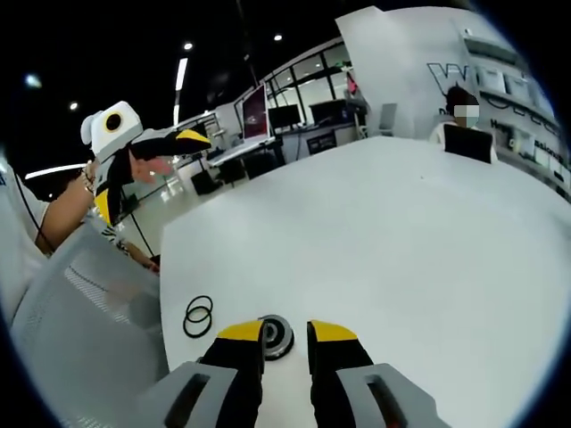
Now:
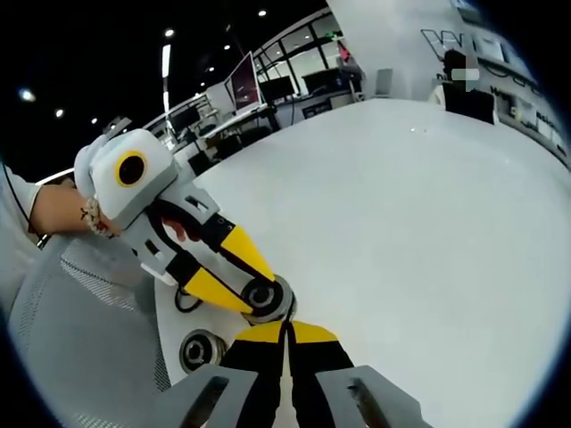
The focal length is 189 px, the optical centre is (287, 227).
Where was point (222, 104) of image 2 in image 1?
[230, 125]
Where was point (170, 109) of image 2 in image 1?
[179, 123]
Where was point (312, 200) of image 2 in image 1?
[313, 247]
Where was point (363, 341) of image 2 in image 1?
hidden
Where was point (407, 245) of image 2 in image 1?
[392, 295]
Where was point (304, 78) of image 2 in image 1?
[311, 107]
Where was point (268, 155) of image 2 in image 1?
[274, 192]
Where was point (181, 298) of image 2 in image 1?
[189, 324]
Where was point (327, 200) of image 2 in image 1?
[327, 248]
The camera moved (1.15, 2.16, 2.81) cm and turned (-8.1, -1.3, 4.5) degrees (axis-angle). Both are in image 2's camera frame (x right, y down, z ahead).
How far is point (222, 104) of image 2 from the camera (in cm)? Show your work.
Same point in image 1: (230, 125)
Lens distortion: too large to triangulate
Depth by eye ≈ 421.5 cm
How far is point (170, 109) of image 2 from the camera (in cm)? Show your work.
Same point in image 1: (179, 123)
Lens distortion: too large to triangulate
Depth by eye ≈ 370.1 cm
